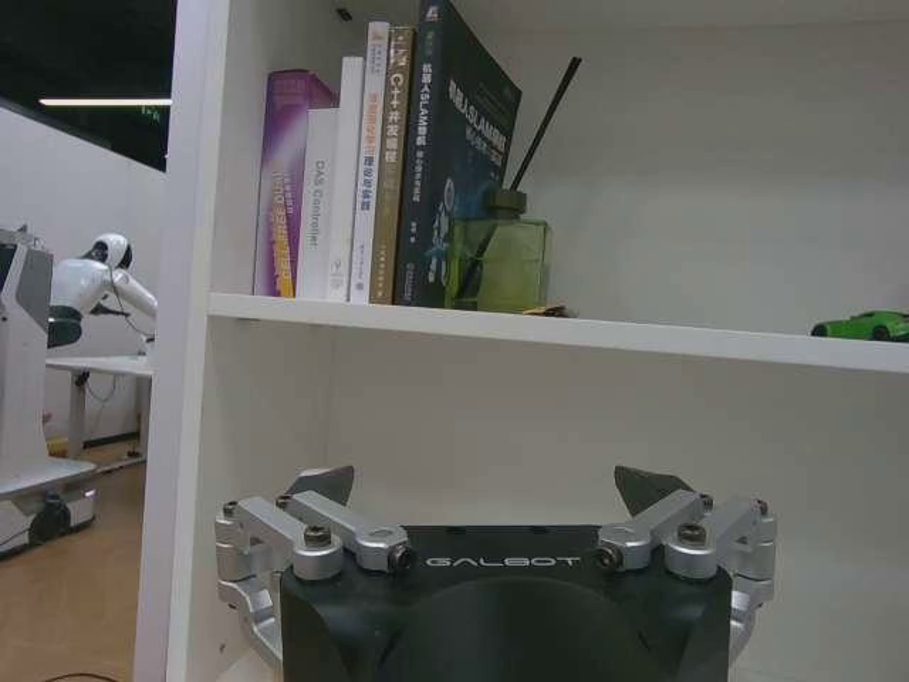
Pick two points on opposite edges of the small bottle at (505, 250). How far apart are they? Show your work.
Physical size ≈ 8.8 cm
Endpoints: (451, 246), (548, 254)
Size in the image = sqrt((548 - 451)^2 + (254 - 246)^2) = 97 px
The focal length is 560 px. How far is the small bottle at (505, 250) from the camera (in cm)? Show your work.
Distance = focal length * physical size / size in the image = 560 * 8.8 / 97 = 50.8 cm
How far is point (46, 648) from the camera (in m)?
1.659
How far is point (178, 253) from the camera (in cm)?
71.3
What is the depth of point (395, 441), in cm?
65.1
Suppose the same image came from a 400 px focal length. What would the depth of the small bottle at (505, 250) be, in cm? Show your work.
Distance = focal length * physical size / size in the image = 400 * 8.8 / 97 = 36.3 cm
